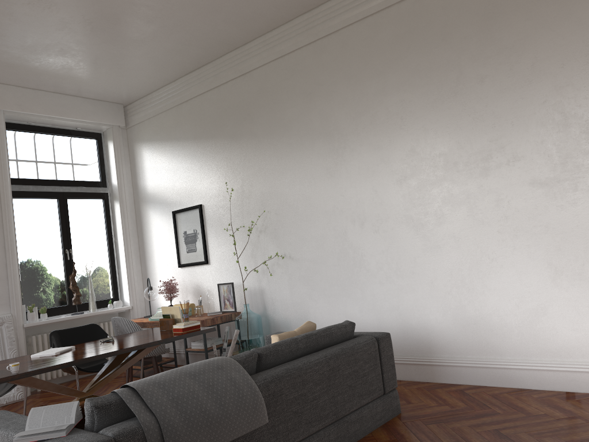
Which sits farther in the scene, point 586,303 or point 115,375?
point 115,375

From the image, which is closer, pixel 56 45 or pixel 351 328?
pixel 351 328

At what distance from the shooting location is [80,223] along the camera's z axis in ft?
24.8

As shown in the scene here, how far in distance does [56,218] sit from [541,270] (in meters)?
6.27

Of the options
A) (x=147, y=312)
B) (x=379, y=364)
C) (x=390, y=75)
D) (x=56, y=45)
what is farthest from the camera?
(x=147, y=312)

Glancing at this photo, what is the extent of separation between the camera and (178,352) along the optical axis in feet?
24.2

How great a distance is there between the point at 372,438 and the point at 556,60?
3.25 m

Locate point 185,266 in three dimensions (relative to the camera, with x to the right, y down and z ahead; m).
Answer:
(-1.53, 0.49, 7.17)

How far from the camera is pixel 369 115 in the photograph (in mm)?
5190

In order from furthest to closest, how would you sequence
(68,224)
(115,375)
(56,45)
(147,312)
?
1. (147,312)
2. (68,224)
3. (56,45)
4. (115,375)

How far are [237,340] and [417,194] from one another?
8.86 feet

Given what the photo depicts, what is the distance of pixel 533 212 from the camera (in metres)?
4.22

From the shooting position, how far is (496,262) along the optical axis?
444 centimetres

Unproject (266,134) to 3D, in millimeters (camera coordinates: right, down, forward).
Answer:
(-334, -1171, 6114)

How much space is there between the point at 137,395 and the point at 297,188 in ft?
12.0

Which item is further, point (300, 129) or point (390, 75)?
point (300, 129)

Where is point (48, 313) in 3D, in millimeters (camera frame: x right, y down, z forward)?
(-3389, 1116, 7011)

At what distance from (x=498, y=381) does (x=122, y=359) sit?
343cm

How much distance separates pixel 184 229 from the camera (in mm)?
7168

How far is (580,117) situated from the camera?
398 cm

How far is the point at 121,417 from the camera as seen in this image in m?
2.47

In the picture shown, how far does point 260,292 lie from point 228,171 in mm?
1614

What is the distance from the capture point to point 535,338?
4.25 m
